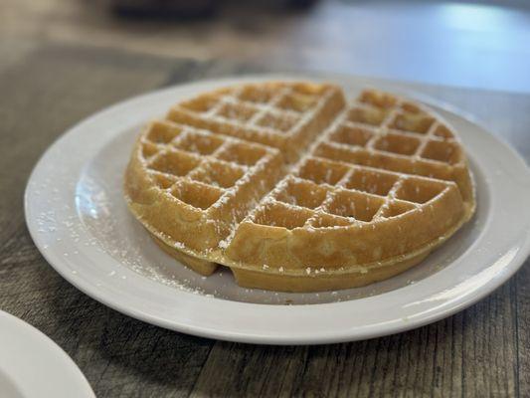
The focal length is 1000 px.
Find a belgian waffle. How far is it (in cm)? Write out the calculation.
Pixel: (298, 184)
Endpoints: (125, 181), (471, 187)
Size in the image = √((471 − 125)² + (187 − 181)²) = 346 px
Real size ≈ 17.8 cm
Depth = focal length × real size ÷ size in the image = 1000 × 17.8 ÷ 346 = 51.4 cm
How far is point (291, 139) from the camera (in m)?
0.555
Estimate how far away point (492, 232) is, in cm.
47.9
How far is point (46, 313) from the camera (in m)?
0.461
